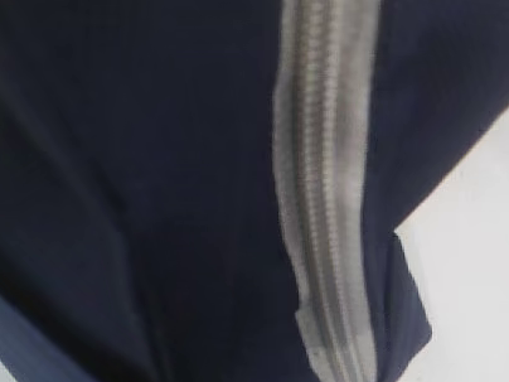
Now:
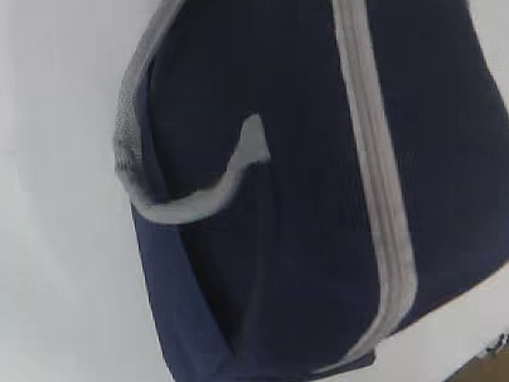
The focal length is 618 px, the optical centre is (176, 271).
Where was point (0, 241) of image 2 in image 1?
out of view
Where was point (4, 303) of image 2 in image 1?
out of view
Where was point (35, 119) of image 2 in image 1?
out of view
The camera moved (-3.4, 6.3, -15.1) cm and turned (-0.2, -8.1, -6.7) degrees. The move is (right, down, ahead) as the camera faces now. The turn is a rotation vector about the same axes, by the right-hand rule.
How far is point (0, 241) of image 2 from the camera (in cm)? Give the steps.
Same point in image 1: out of view, so can't triangulate
Estimated depth ≈ 36.5 cm
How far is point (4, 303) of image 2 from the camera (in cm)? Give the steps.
Same point in image 1: out of view, so can't triangulate
Estimated depth ≈ 37.0 cm
